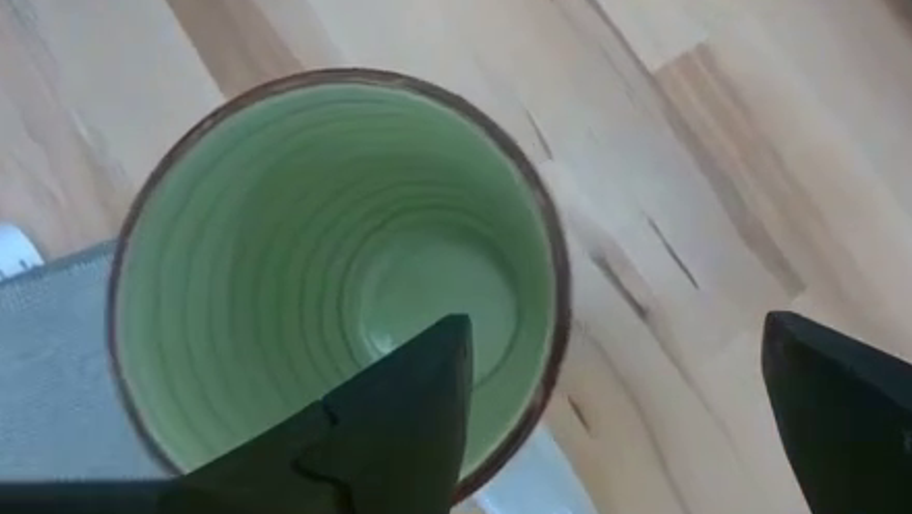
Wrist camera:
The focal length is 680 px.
The mug lies roughly 4.2 in from the fingertips.
Lining the jaws up with the grey cloth @ (5, 407) requires a translation of 7.3 in left and 2.9 in down.
Along the gripper's pointing direction, the grey cloth @ (5, 407) lies ahead of the fingertips by 3.2 in.
